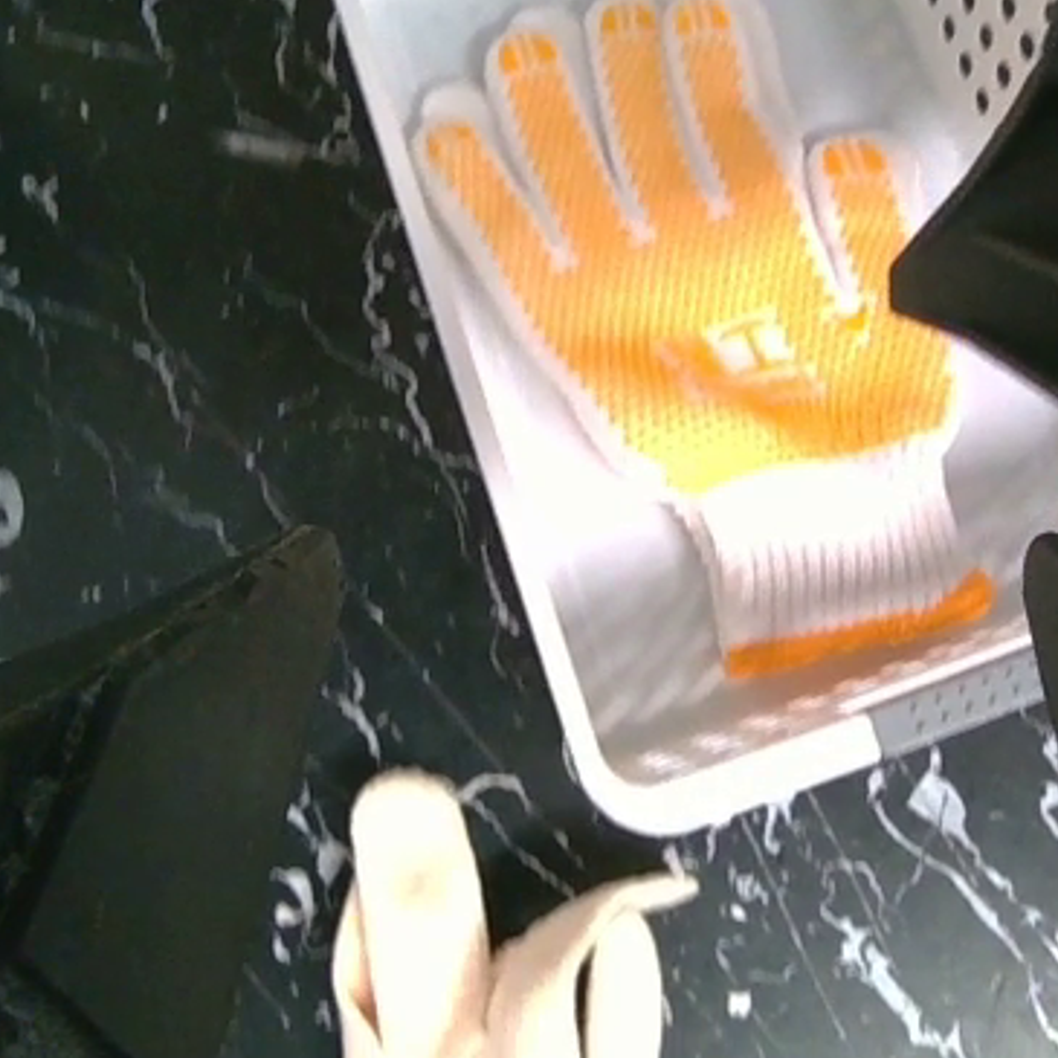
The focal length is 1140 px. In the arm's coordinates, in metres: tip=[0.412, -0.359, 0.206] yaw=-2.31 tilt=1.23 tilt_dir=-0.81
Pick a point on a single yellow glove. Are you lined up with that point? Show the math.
Single yellow glove: at (679, 291)
Where the gripper would land if lowered vertically: (588, 667)
Offset right in the picture ≈ 0.030 m
Offset up in the picture ≈ 0.125 m
Picture right, in the arm's axes = (cos(yaw), sin(yaw)) = (cos(-2.31), sin(-2.31)) = (-0.674, -0.739)
Picture up, in the arm's axes = (-sin(yaw), cos(yaw)) = (0.739, -0.674)
Move = offset right · picture right + offset up · picture up = 0.030 · (-0.674, -0.739) + 0.125 · (0.739, -0.674) = (0.072, -0.106) m
Goal = tip + move = (0.412, -0.359) + (0.072, -0.106) = (0.484, -0.465) m
Length of the move = √(0.072² + (-0.106)²) = 0.128 m
Lined up (within 0.02 m)? 0.128 ≥ 0.02, so no
